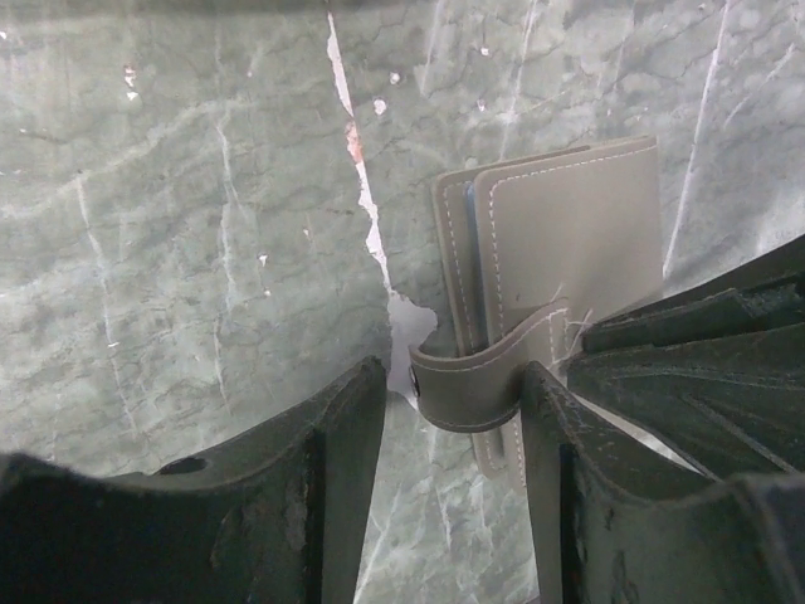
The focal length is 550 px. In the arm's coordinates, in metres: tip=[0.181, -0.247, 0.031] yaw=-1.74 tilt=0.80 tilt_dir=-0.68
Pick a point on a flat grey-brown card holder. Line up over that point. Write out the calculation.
Flat grey-brown card holder: pixel (571, 239)
Going straight down, the gripper lands at: (451, 369)
Gap right in the picture ≈ 0.041 m
Gap up in the picture ≈ 0.034 m
Picture right, in the arm's axes = (cos(yaw), sin(yaw)) = (cos(-1.74), sin(-1.74)) = (-0.168, -0.986)
Picture up, in the arm's axes = (-sin(yaw), cos(yaw)) = (0.986, -0.168)
Move = gap right * picture right + gap up * picture up = 0.041 * (-0.168, -0.986) + 0.034 * (0.986, -0.168) = (0.027, -0.046) m
New position = tip + move = (0.181, -0.247) + (0.027, -0.046) = (0.208, -0.293) m
Distance to move = sqrt(0.027^2 + (-0.046)^2) = 0.053 m
Already lined up (within 0.02 m)? 0.053 >= 0.02, so no
